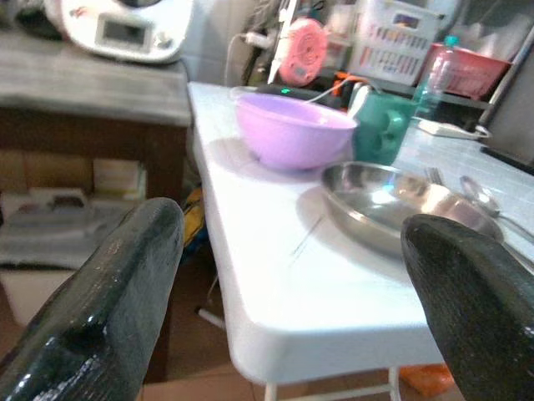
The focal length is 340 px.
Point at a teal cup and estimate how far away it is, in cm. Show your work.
Pixel: (385, 116)
Opposite edges: (357, 119), (403, 138)
Size in pixels = √((403 − 357)² + (138 − 119)²) = 50 px
True size ≈ 6.2 cm
Distance from the camera = focal length × true size / size in pixels = 340 × 6.2 / 50 = 42.2 cm
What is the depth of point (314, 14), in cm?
102.8
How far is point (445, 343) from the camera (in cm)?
7.8
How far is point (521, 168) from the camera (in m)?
0.715
